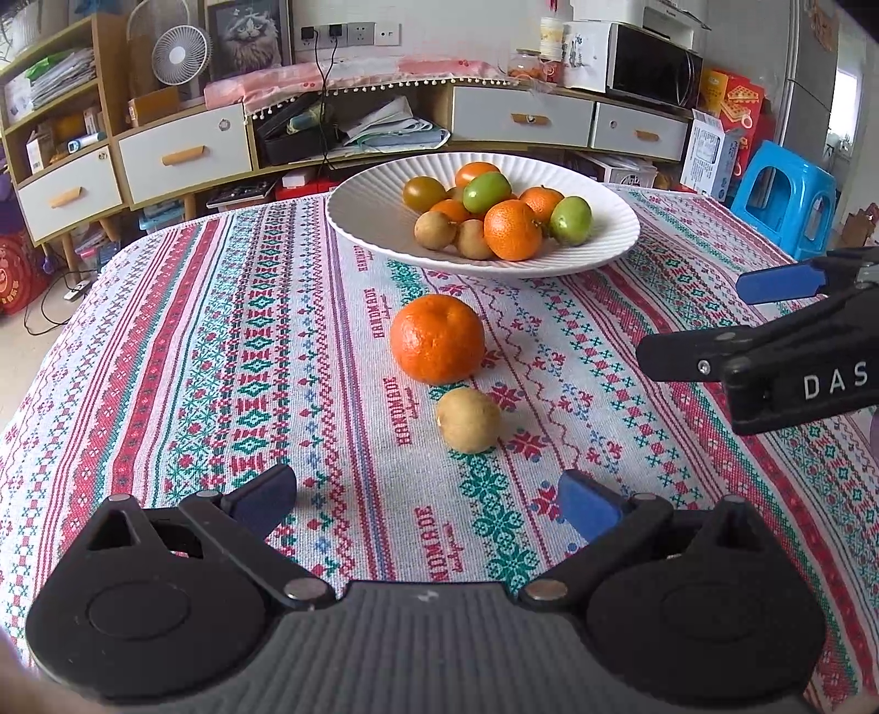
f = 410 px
what depth is the microwave at
About 90 cm.
camera to the small brown fruit distance pls
15 cm or so.
Need depth of the white ribbed plate from the camera.
About 26 cm from the camera.
Roughly how far is the white ribbed plate near [374, 220] from the small brown fruit near [468, 420] in the actual scene?
About 17 cm apart.
